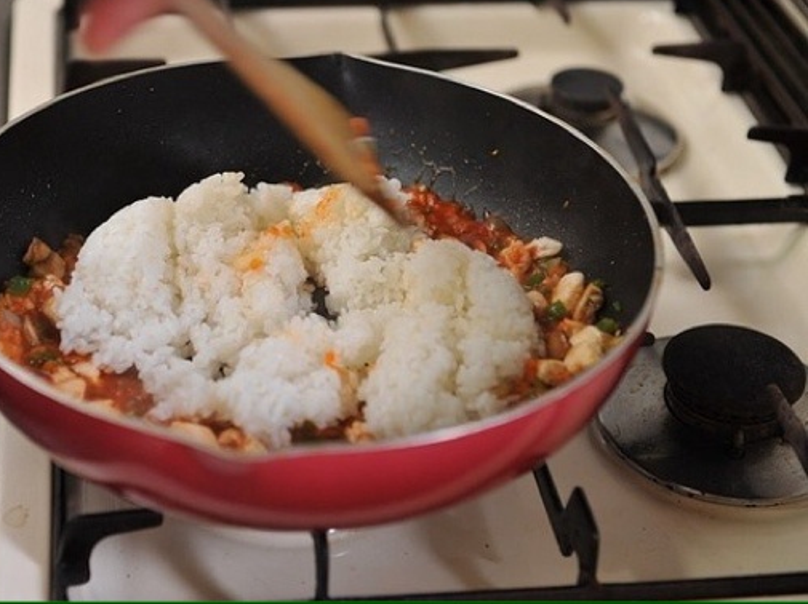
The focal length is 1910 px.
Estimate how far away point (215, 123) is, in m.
0.925
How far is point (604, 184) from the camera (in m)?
0.844
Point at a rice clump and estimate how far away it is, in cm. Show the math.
Position in the image: (272, 326)
Endpoints: (71, 283), (536, 341)
Apparent size = sqrt((536 - 71)**2 + (341 - 283)**2) = 469 px
Physical size ~ 19.8 cm
Depth = focal length * physical size / apparent size = 1910 * 19.8 / 469 = 80.6 cm
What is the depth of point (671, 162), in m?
0.993
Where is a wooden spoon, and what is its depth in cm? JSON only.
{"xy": [296, 104], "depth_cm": 76.2}
